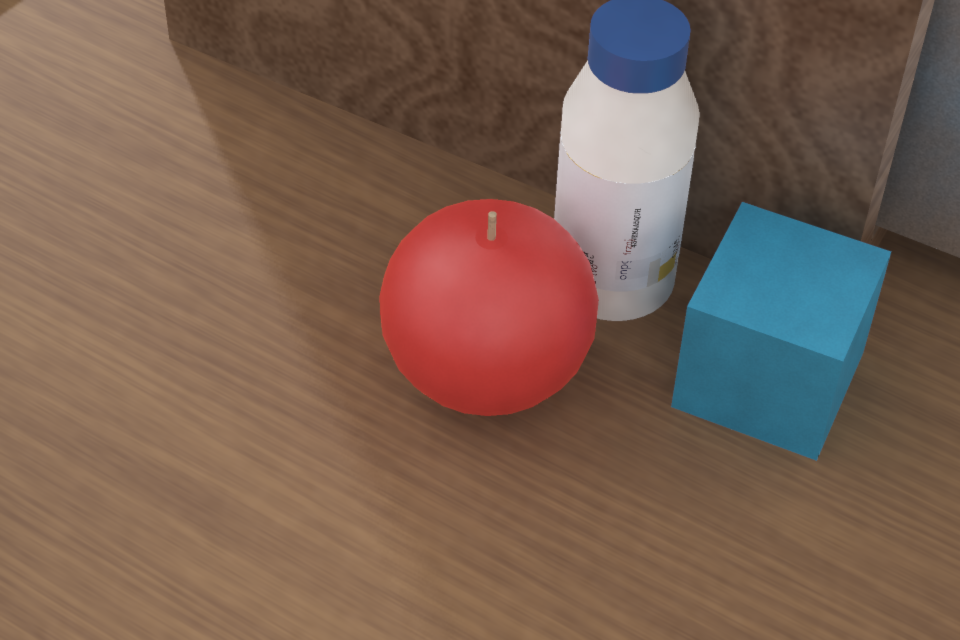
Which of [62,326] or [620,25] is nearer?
[620,25]

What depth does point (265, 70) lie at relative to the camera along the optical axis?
0.70 meters

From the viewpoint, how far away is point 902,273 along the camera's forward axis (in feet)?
2.10

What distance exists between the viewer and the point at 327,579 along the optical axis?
55.4 centimetres

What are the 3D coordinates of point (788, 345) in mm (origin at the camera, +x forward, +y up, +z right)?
(555, -8, 93)

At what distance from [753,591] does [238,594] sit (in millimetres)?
154

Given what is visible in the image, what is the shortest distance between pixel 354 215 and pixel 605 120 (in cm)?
12.5

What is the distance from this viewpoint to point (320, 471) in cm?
58.0

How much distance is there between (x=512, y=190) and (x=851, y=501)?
0.17 m

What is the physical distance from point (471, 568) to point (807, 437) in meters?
0.11

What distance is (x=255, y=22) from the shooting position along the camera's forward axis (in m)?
0.68

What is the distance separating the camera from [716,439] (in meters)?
0.59

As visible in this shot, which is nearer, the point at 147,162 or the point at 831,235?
the point at 831,235

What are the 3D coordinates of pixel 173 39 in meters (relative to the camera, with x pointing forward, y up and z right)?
(0.712, 0.108, -0.118)

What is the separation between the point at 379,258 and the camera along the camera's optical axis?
2.101 feet

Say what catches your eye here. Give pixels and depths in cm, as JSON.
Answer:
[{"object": "block", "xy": [778, 329], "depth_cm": 55.7}]

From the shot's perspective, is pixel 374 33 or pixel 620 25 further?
pixel 374 33

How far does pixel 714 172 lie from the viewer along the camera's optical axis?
61.4 centimetres
